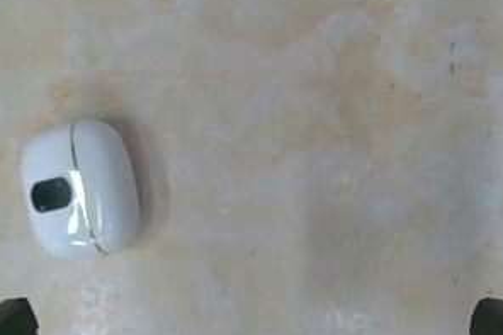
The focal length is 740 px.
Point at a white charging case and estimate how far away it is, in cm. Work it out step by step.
Location: (79, 181)
Edges: (66, 127), (92, 255)
Span in pixels = √((92 − 66)² + (255 − 127)²) = 131 px
Real span ≈ 5.0 cm
Distance = focal length × real span ÷ span in pixels = 740 × 5.0 ÷ 131 = 28.2 cm
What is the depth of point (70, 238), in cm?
28.5
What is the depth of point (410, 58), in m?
0.267
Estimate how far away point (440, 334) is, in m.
0.271
